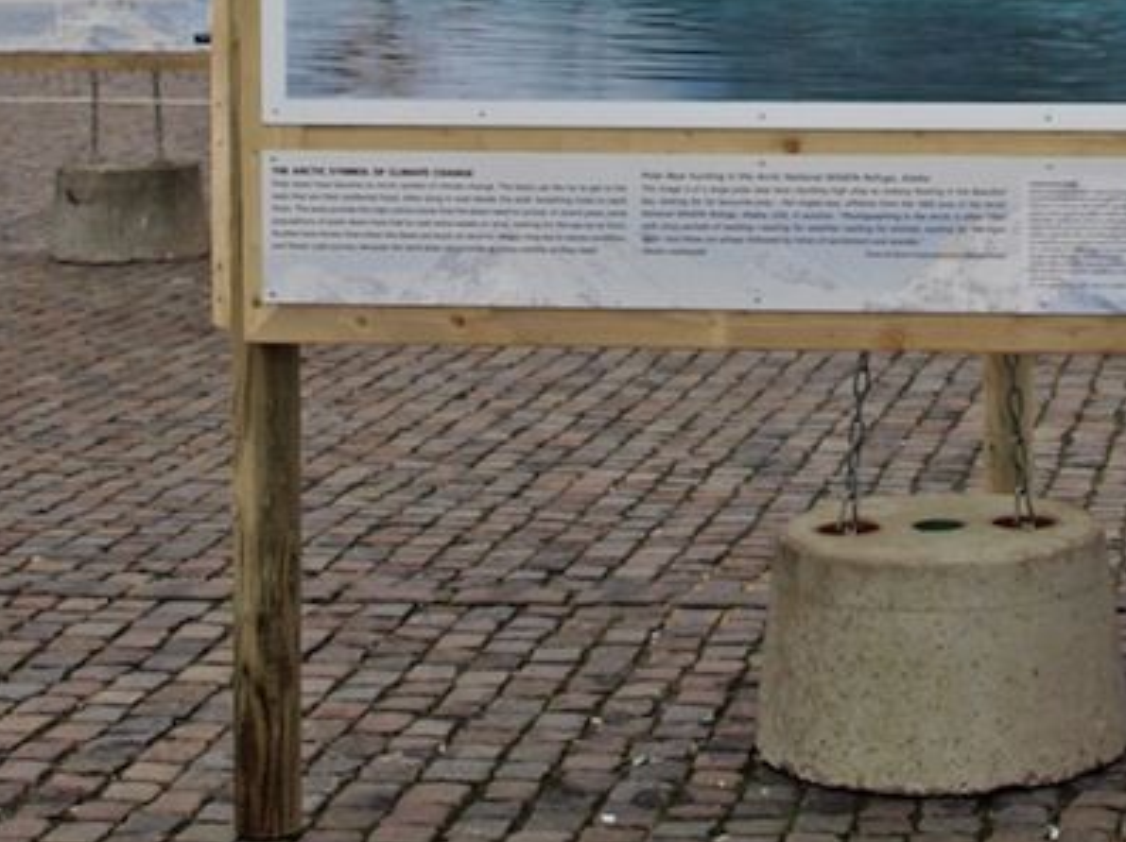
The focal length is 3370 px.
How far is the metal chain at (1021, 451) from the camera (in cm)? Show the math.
Edges: (1012, 356), (1028, 525)
Physical size ~ 31.0 cm
Size in pixels = sqrt((1028 - 1012)**2 + (525 - 356)**2) = 170 px
Distance from the camera = focal length * physical size / size in pixels = 3370 * 31.0 / 170 = 614.5 cm
